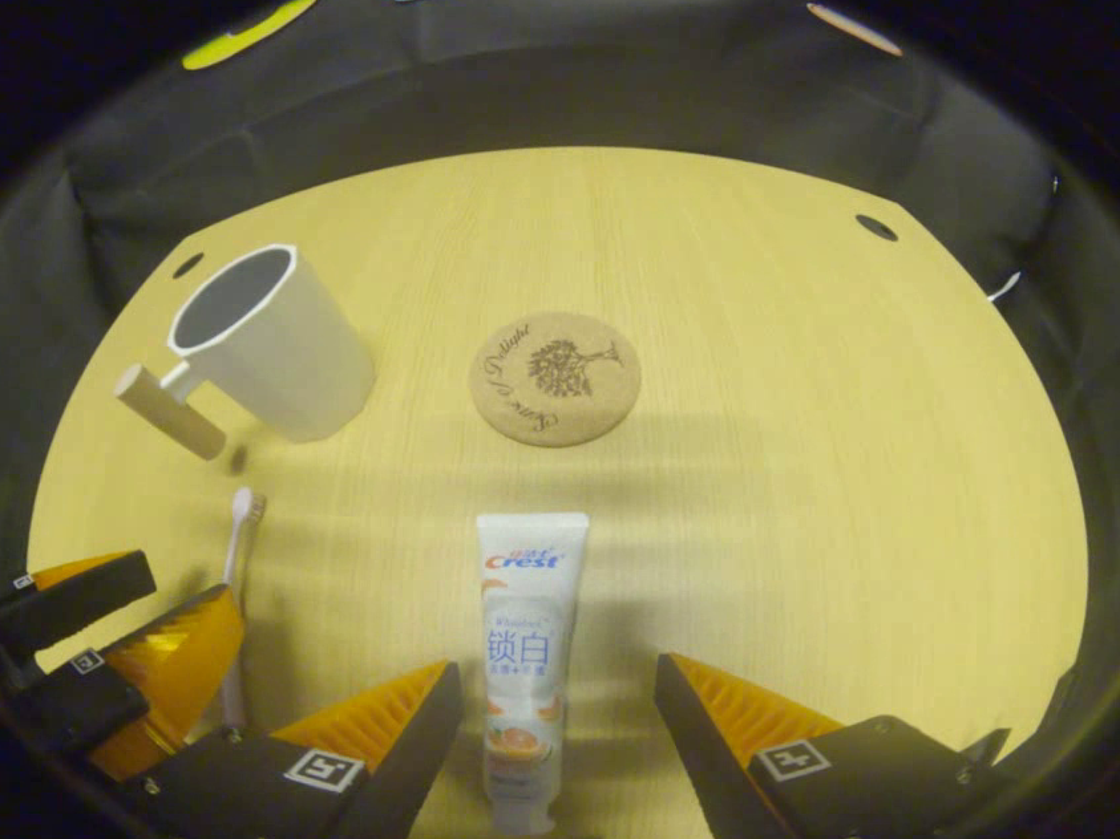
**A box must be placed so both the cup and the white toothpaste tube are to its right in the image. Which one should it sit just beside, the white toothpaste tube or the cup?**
The cup.

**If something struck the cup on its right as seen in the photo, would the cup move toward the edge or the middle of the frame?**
The edge.

